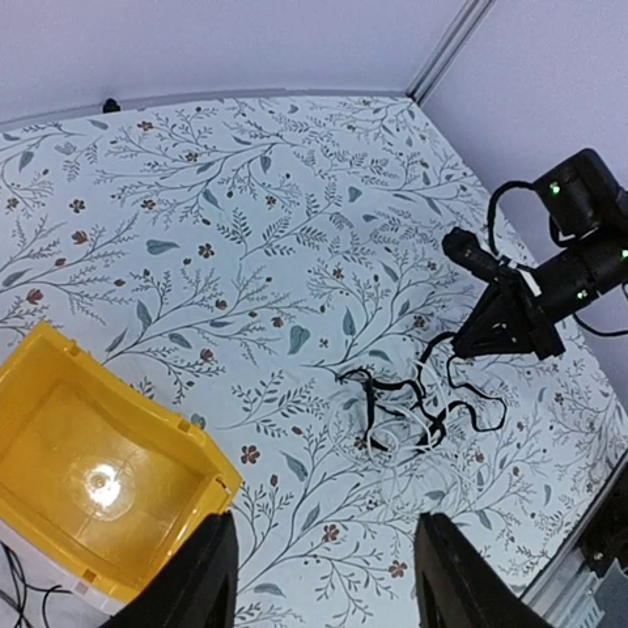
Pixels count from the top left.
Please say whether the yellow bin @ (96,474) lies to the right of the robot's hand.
no
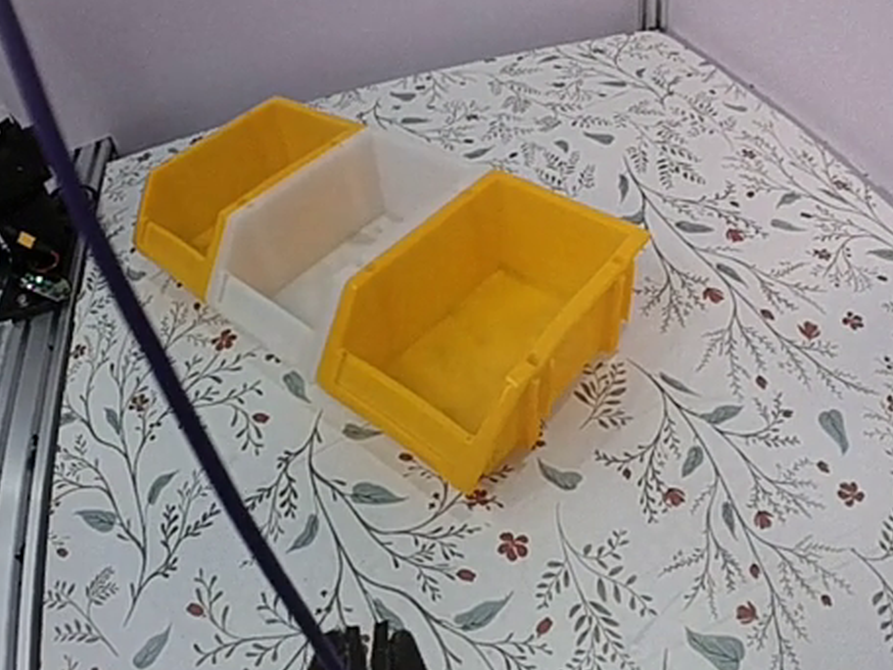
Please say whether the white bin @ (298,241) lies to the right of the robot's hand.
no
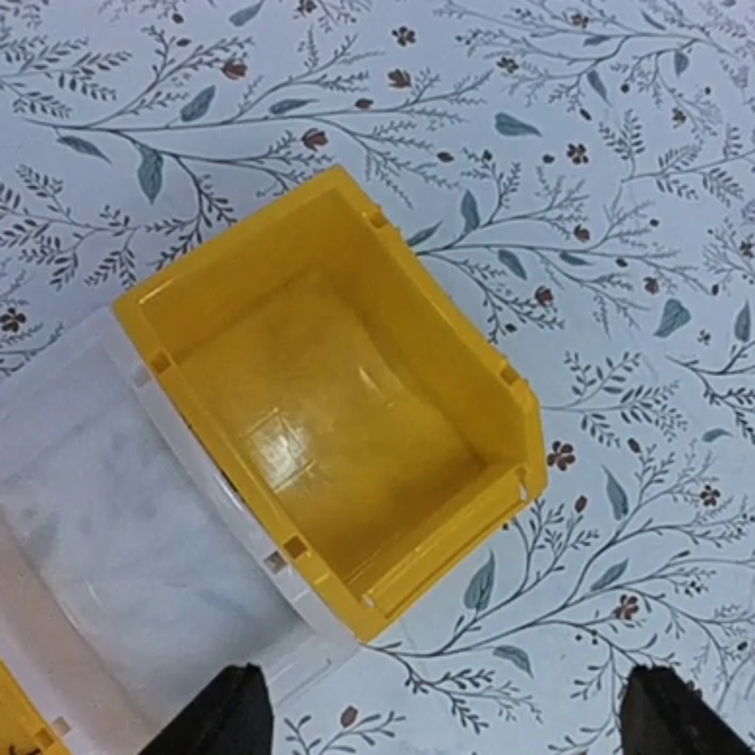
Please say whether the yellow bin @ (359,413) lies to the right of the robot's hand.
no
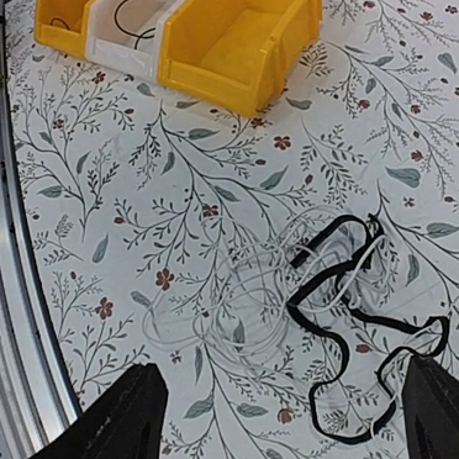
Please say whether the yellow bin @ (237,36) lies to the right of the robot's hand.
no
